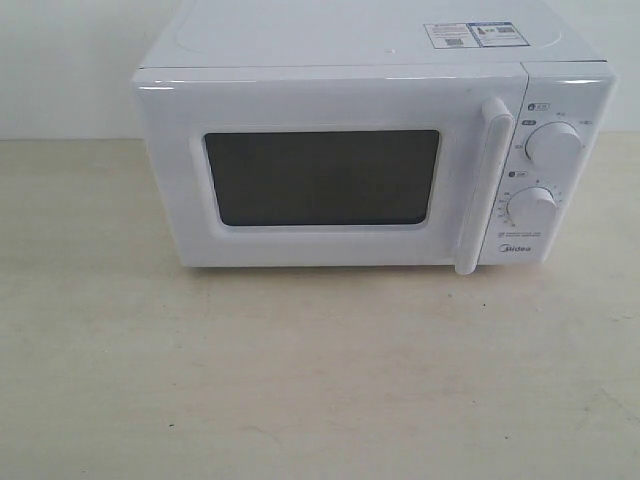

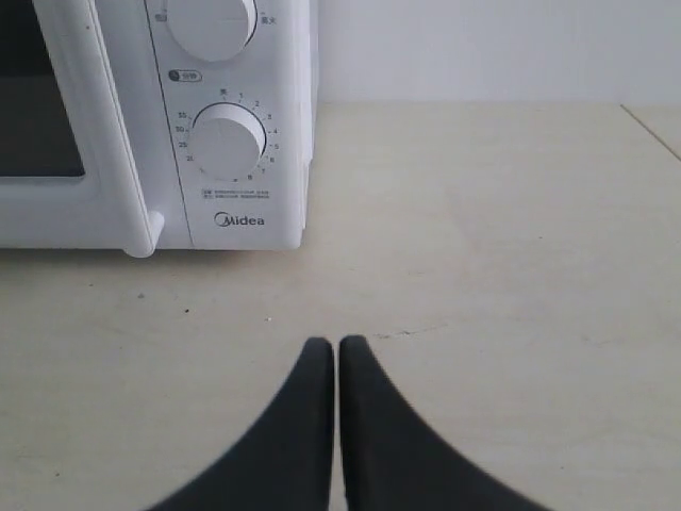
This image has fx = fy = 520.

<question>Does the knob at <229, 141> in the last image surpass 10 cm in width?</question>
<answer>no</answer>
